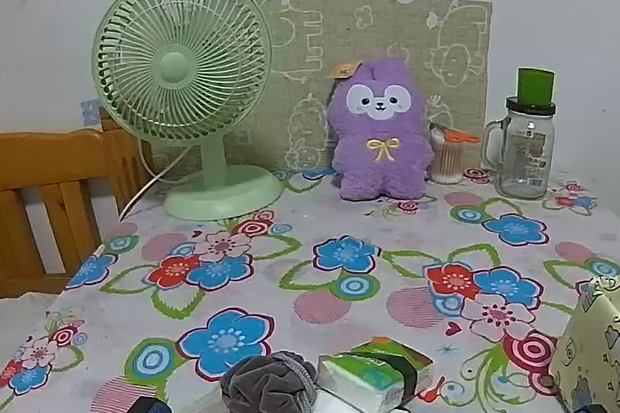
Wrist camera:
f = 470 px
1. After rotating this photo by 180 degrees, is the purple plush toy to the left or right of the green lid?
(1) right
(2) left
1
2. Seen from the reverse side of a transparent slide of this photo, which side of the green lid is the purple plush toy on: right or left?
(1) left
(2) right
2
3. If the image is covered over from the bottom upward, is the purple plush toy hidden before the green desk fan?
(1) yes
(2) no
1
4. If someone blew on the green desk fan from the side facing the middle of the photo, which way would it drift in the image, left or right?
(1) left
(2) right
1
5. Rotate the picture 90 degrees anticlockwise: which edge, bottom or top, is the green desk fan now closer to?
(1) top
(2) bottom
2
